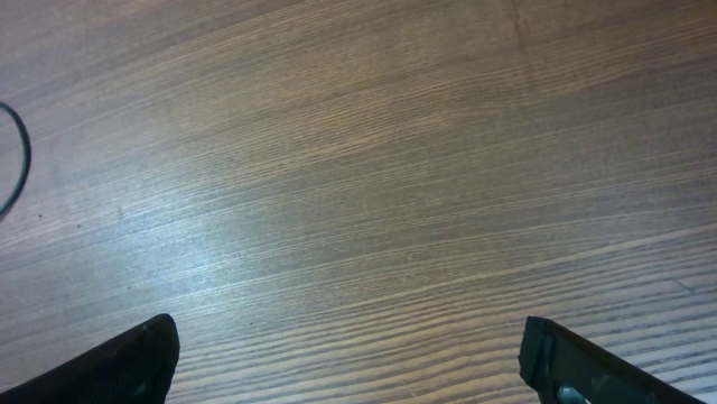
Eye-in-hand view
1. Which of the spot at pixel column 531, row 313 and the spot at pixel column 44, row 153 is the camera farther from?
spot at pixel column 44, row 153
2. Distance of the spot at pixel column 489, row 98 from the lens, in cm? Digits only.
29.0
3. Is it the case that the spot at pixel column 704, row 80 lies farther from the camera than the spot at pixel column 129, row 37?
No
4. What's the camera depth reading for the spot at pixel column 205, row 83, in cm? Digits only.
33.6
